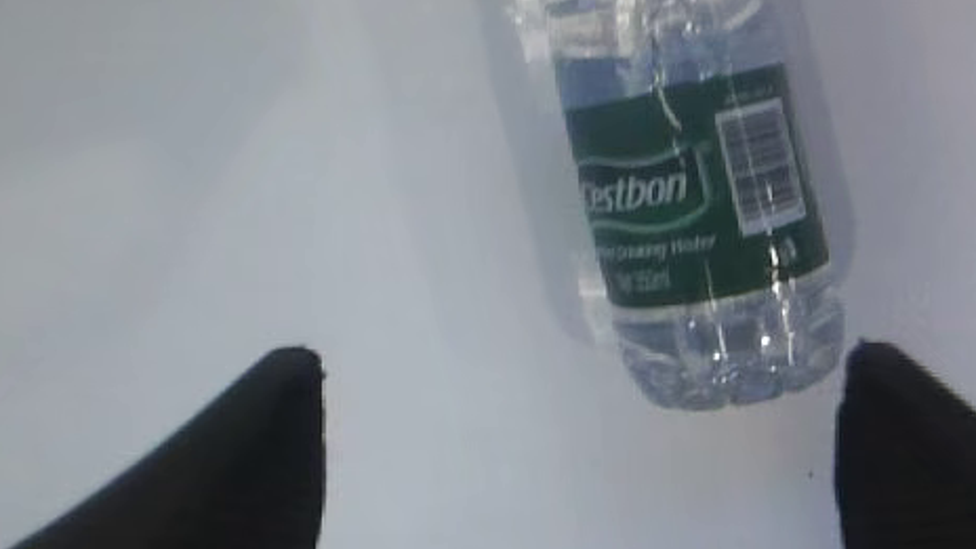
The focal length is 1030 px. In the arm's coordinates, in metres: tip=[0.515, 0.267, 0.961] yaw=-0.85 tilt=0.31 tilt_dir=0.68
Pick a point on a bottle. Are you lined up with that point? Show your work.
Bottle: pixel (667, 38)
Going straight down, the gripper lands at: (563, 215)
Error right in the picture ≈ 0.025 m
Error up in the picture ≈ 0.051 m
Picture right, in the arm's axes = (cos(yaw), sin(yaw)) = (cos(-0.85), sin(-0.85)) = (0.660, -0.751)
Picture up, in the arm's axes = (-sin(yaw), cos(yaw)) = (0.751, 0.660)
Move = error right × picture right + error up × picture up = 0.025 × (0.660, -0.751) + 0.051 × (0.751, 0.660) = (0.055, 0.015) m
Target = tip + move = (0.515, 0.267) + (0.055, 0.015) = (0.570, 0.282) m
Distance to move = √(0.055² + 0.015²) = 0.057 m
Lined up (within 0.02 m)? 0.057 ≥ 0.02, so no
